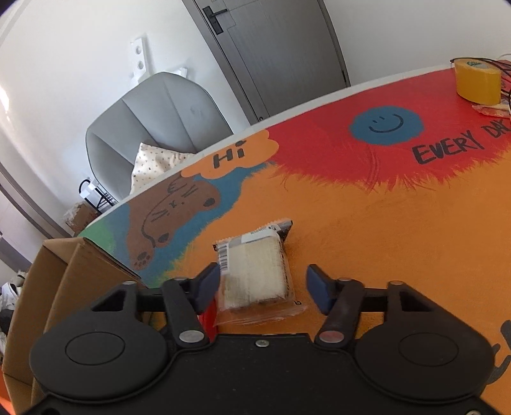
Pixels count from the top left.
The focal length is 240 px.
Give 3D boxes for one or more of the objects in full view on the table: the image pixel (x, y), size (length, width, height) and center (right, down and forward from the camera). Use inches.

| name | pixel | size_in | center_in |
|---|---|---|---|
| clear plastic packet | [256, 284] | [3.1, 2.1, 1.6] | [0.1, 1.8, 6.5] |

